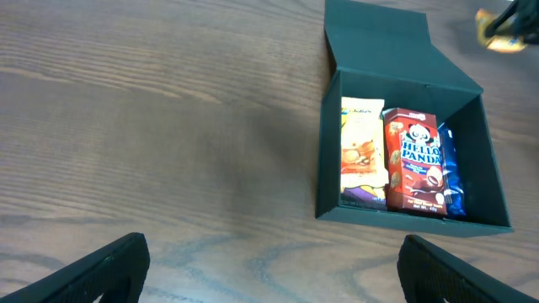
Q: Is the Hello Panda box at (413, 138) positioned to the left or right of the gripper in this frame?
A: right
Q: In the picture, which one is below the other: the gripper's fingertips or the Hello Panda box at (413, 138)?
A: the gripper's fingertips
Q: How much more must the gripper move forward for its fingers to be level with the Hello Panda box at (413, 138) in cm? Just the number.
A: 25.9
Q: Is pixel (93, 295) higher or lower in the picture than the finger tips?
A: lower
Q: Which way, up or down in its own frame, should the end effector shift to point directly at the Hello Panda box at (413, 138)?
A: down
